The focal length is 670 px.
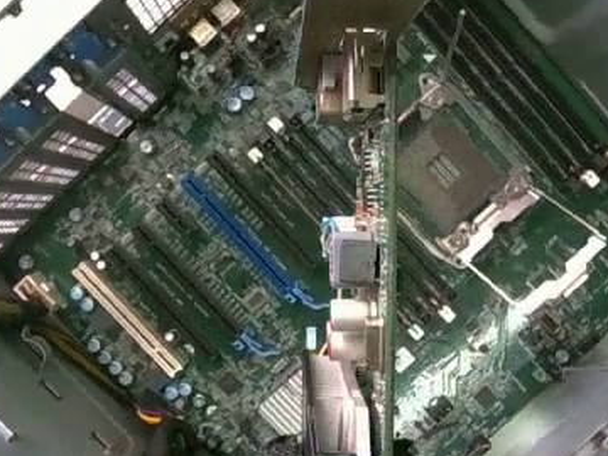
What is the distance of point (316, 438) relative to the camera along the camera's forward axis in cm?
12.4

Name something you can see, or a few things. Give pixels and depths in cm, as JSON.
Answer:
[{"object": "motherboard", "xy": [152, 230], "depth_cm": 39.7}, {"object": "gpu", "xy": [369, 281], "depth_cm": 13.7}]

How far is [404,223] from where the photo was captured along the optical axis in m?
0.401

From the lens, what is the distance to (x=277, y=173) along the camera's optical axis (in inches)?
15.62

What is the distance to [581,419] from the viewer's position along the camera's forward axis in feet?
1.374

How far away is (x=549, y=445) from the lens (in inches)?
16.55

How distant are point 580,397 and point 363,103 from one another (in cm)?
35.4

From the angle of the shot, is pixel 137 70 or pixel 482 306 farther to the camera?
pixel 482 306

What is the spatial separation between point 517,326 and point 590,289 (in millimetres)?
50

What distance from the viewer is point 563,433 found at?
420mm

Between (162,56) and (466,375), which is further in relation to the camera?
(466,375)

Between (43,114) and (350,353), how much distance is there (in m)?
0.203

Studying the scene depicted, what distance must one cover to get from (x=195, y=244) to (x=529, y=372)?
0.721 ft

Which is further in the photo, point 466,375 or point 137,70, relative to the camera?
point 466,375

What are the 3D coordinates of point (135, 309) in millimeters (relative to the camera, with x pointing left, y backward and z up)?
(100, -394, -49)

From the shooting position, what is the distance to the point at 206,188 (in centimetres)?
39.6

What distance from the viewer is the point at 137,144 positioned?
0.397m

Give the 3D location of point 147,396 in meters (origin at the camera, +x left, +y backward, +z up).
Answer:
(0.092, -0.386, -0.099)
